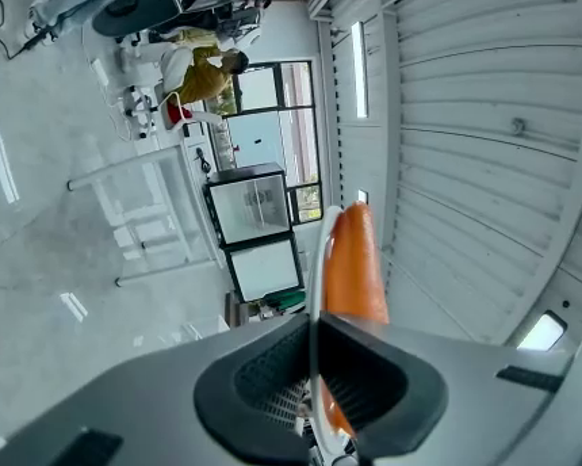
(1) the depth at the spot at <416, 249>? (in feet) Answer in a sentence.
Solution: It's about 7.9 ft away.
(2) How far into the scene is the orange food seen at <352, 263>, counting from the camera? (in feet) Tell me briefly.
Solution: 0.4 ft.
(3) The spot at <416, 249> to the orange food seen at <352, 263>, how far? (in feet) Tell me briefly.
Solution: Close to 9.2 ft.
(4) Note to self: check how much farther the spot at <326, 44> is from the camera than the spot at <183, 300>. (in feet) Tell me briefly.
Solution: About 2.1 ft further away.
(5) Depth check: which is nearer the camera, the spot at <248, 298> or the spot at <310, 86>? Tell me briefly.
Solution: The spot at <248, 298>.
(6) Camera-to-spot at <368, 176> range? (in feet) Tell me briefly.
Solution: About 10.2 ft.
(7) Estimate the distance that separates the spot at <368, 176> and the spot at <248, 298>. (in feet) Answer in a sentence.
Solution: It comes to 8.9 ft.
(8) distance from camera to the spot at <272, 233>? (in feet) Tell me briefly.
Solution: 4.3 ft or so.
